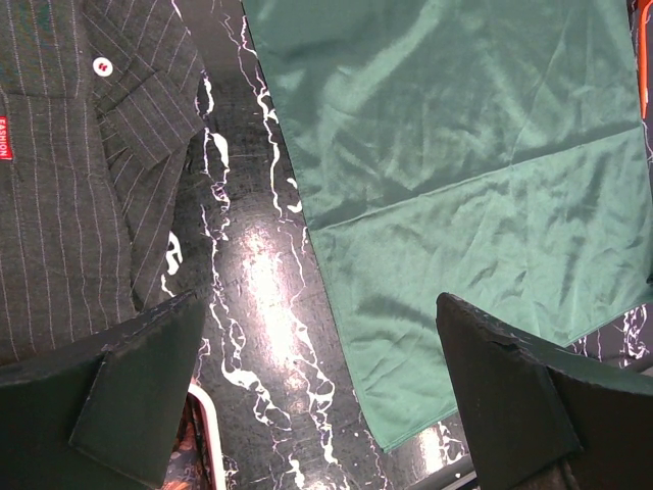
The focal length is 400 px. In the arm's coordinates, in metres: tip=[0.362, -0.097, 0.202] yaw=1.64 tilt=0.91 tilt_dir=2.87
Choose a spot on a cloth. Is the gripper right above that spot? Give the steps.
Cloth: pixel (463, 135)
Where the gripper would land: (233, 265)
Error right in the image ≈ 0.228 m
Error up in the image ≈ 0.129 m
Image right, in the arm's axes = (cos(yaw), sin(yaw)) = (cos(1.64), sin(1.64)) = (-0.069, 0.998)
Image up, in the arm's axes = (-sin(yaw), cos(yaw)) = (-0.998, -0.069)
Move = error right × image right + error up × image up = 0.228 × (-0.069, 0.998) + 0.129 × (-0.998, -0.069) = (-0.144, 0.219) m
Goal = tip + move = (0.362, -0.097) + (-0.144, 0.219) = (0.218, 0.122) m
Distance to move = √((-0.144)² + 0.219²) = 0.262 m
Lined up (within 0.02 m)? 0.262 ≥ 0.02, so no
